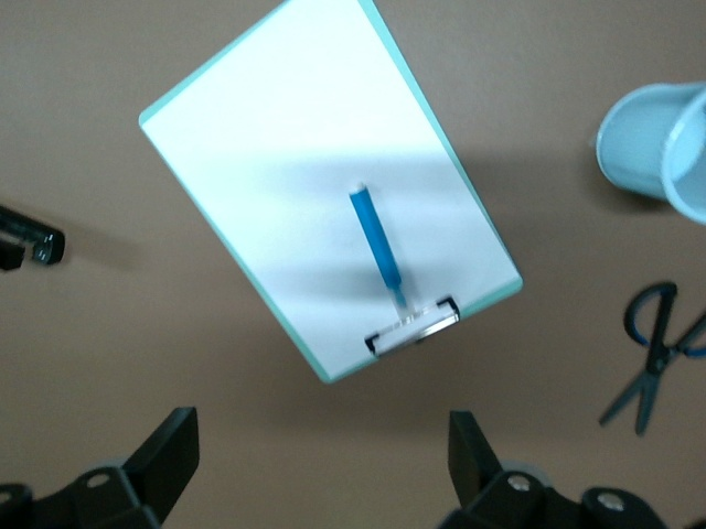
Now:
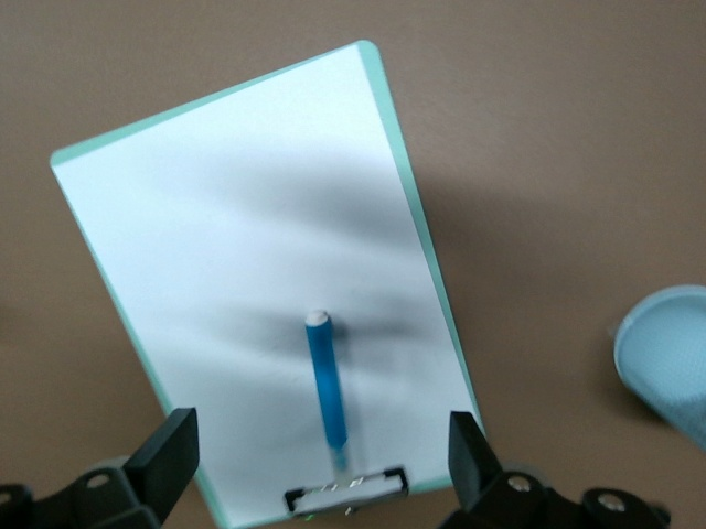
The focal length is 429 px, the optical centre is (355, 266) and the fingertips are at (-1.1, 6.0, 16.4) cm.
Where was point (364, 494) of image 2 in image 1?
[425, 324]
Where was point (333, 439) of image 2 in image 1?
[390, 281]
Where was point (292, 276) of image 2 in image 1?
[331, 161]
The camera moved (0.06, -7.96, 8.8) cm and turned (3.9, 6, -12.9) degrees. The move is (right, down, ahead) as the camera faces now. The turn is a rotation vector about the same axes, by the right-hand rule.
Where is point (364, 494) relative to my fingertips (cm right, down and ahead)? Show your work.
Same point in image 1: (425, 324)
Lens distortion: small
Without the rotation = (425, 324) rotated by (-3.9, -6, 12.9) degrees = (362, 362)
Disparity in y = 362 - 494 = -132 px
Pixels from centre = 362 - 266 = 96 px
Depth = (focal length * move down - pixels from centre * move ahead) / disparity = (429 * (-7.96) - 96 * 8.8) / (-132) = (-3414.84 - 844.8) / (-132) = -4259.64 / (-132) = 32.3 cm
Right of the camera ~ 0.7 cm
Down from the camera ~ 17.4 cm
From the fingertips = (right, down, depth) - fingertips = (0.7, 17.4, 32.3) - (-1.1, 6.0, 16.4) = (1.8, 11.4, 15.9) cm
Between the fingers? no
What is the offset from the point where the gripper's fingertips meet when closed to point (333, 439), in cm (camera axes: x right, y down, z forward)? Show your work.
Same point in image 1: (390, 281)
Lens distortion: small
Without the rotation = (390, 281) rotated by (-3.9, -6, 12.9) degrees = (338, 312)
Disparity in y = 312 - 439 = -127 px
Pixels from centre = 312 - 266 = 46 px
Depth = (focal length * move down - pixels from centre * move ahead) / disparity = (429 * (-7.96) - 46 * 8.8) / (-127) = (-3414.84 - 404.8) / (-127) = -3819.64 / (-127) = 30.1 cm
Right of the camera = (x - centre x) * depth / focal length = (333 - 355) * 30.1 / 429 = -1.5 cm
Down from the camera = (y - centre y) * depth / focal length = (439 - 266) * 30.1 / 429 = 12.1 cm
From the fingertips = (right, down, depth) - fingertips = (-1.5, 12.1, 30.1) - (-1.1, 6.0, 16.4) = (-0.4, 6.1, 13.7) cm
Between the fingers? no
